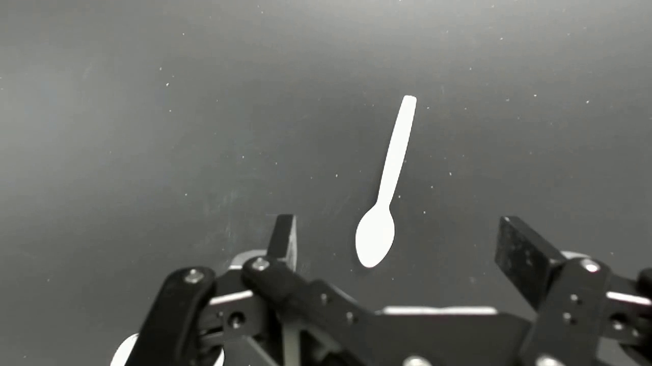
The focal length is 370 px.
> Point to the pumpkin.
No pumpkin in view, so I can't say.
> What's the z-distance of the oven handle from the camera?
I don't see the oven handle anywhere in the frame.
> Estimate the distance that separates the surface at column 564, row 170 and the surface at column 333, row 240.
About 7.8in.
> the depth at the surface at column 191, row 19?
About 11.6in.
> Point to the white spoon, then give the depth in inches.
column 387, row 185, 12.4in
